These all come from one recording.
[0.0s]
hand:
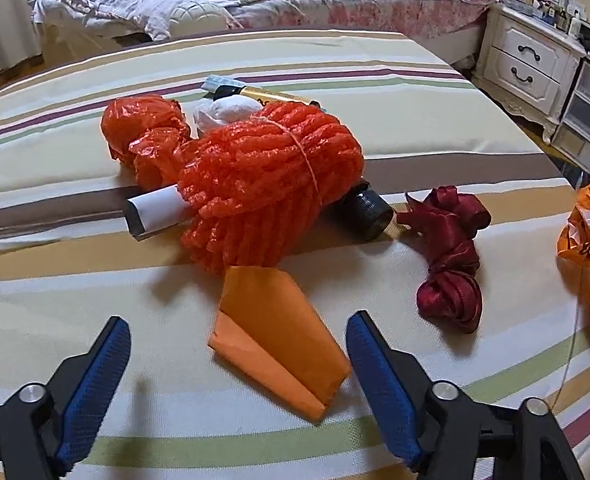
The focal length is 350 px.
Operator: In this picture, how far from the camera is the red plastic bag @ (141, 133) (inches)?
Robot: 6.1 in
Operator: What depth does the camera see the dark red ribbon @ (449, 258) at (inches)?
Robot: 5.4 in
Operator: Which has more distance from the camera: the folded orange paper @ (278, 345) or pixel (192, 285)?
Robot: pixel (192, 285)
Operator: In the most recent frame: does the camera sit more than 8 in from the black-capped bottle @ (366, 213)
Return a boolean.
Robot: false
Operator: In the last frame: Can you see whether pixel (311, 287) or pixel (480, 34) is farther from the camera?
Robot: pixel (480, 34)
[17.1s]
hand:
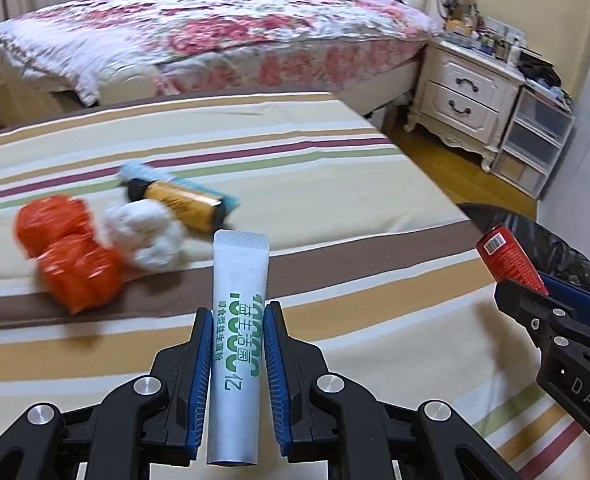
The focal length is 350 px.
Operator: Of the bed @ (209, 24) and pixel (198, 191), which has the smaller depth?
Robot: pixel (198, 191)
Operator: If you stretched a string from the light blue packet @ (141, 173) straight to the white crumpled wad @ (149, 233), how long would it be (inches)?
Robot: 3.2 in
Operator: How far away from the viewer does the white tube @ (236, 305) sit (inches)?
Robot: 4.8 in
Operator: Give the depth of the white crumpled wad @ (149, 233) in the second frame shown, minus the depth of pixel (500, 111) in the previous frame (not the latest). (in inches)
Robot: -3.4 in
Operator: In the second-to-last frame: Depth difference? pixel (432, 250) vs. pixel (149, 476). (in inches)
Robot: 2.2 in
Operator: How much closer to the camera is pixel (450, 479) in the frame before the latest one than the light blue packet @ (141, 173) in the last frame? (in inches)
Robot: 7.3 in
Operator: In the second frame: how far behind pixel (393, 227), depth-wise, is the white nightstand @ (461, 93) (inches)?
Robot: 50.4 in
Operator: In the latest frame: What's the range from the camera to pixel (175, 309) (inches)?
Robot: 6.9 in
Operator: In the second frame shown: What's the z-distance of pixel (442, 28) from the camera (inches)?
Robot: 65.0 in
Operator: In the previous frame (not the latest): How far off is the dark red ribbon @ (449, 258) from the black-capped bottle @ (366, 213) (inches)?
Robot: 1.7 in
